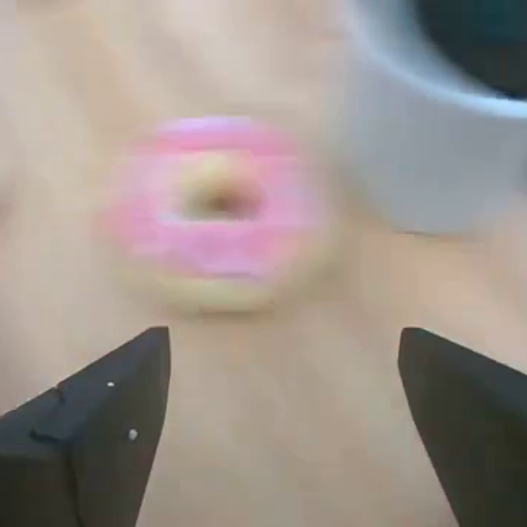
Measured left/right from the fingertips, the pink donut at (214,212) sits 2 cm left.
The lateral offset of the white pot at (485,101) from the gripper fingertips is 7 cm right.
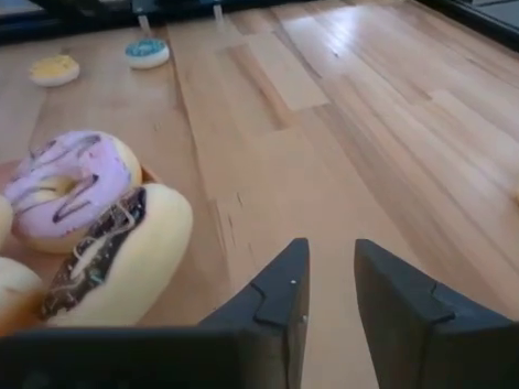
Measured left/right from the fingertips, the blue donut at (147,51) sits 19 cm left.
The lateral offset of the small yellow donut at (55,68) from the gripper fingertips is 28 cm left.
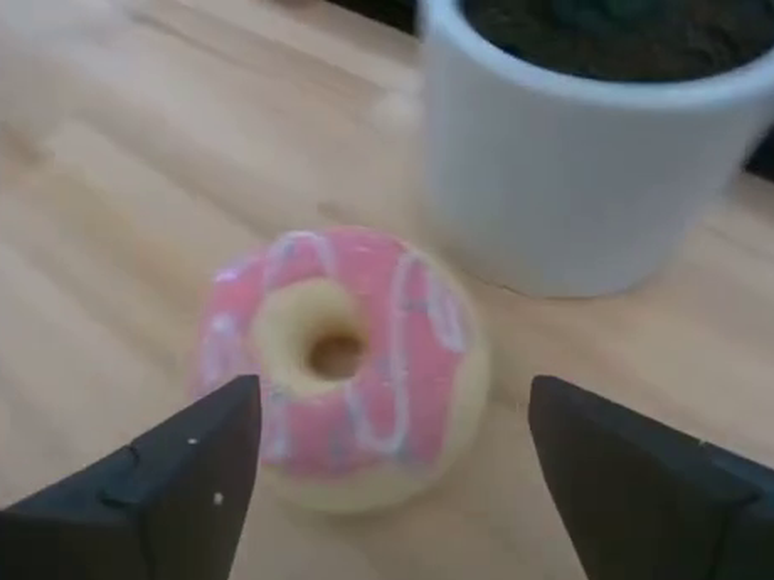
Measured left/right from the fingertips, the white plant pot at (621,137) sits 5 cm right.
